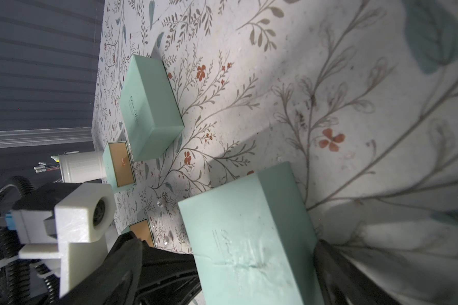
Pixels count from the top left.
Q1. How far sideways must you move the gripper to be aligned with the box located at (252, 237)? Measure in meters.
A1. right 0.012 m

